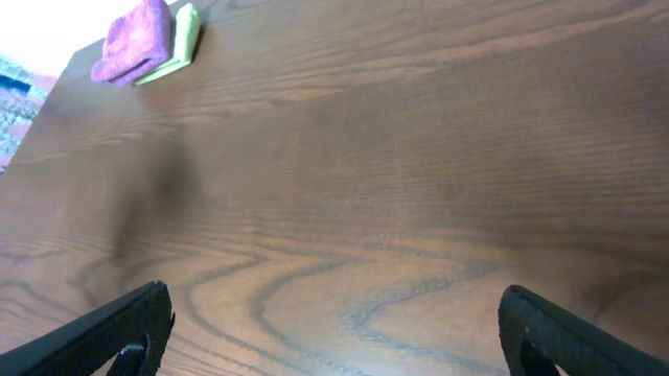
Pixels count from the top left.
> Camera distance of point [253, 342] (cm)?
Roughly 28 centimetres from the viewpoint.
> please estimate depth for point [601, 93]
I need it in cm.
About 24 centimetres.
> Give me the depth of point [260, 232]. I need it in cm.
About 33 centimetres.
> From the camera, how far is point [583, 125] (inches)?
Approximately 9 inches.
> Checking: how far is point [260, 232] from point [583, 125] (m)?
~0.28 metres
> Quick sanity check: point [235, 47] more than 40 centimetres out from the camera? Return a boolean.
True
